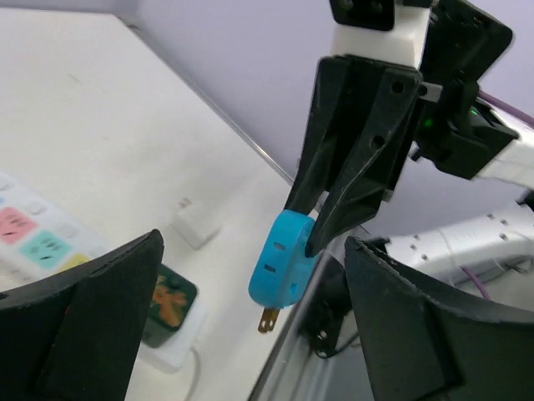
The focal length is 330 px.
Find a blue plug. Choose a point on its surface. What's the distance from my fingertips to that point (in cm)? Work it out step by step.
Where the fingertips would meet: at (252, 241), depth ≈ 14.9 cm
Blue plug: at (282, 271), depth ≈ 17.3 cm
Forward = object depth - fingertip depth = 17.3 - 14.9 = 2.4 cm
Right of the fingertips ≈ 1.5 cm
Down from the fingertips ≈ 1.9 cm
Total distance = √(forward² + right² + down²) = √(2.4² + 1.5² + 1.9²) = 3.4 cm
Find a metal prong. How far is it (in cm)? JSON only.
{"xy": [269, 317], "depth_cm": 19.0}
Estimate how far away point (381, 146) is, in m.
0.20
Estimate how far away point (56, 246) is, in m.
0.34
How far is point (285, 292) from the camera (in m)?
0.18
